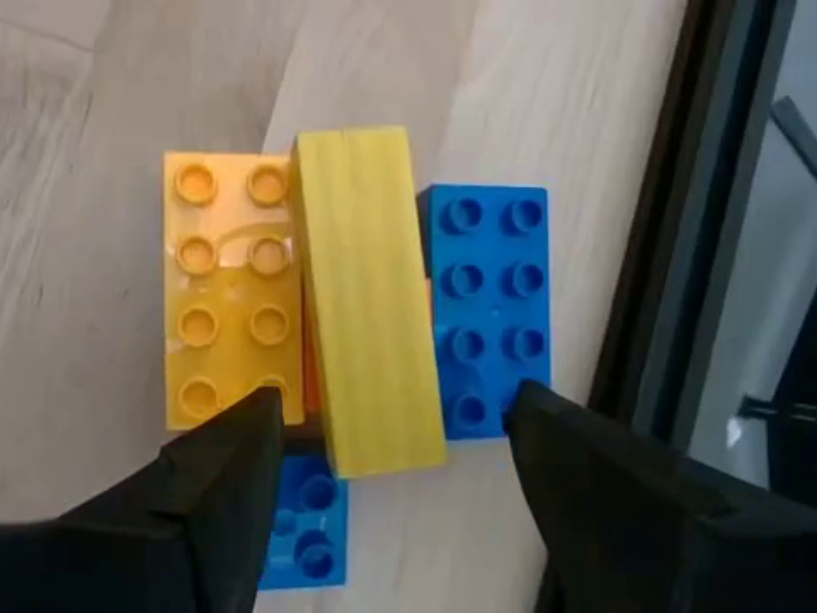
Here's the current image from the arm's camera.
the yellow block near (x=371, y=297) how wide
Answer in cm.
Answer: 2.5 cm
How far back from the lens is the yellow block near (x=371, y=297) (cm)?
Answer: 11.3 cm
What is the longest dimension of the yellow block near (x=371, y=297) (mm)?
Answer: 71 mm
